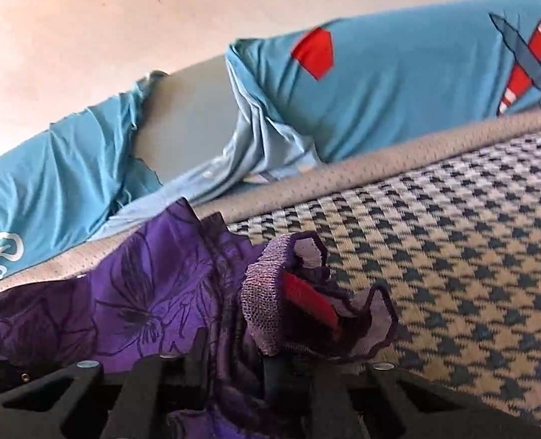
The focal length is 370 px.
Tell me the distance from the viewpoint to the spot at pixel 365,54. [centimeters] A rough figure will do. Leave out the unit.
39

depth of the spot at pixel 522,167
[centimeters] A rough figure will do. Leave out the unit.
31

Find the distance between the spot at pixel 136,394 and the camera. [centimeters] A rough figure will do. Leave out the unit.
7

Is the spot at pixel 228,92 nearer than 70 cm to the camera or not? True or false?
True

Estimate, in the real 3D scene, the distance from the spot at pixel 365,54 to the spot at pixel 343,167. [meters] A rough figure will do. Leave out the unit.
0.14

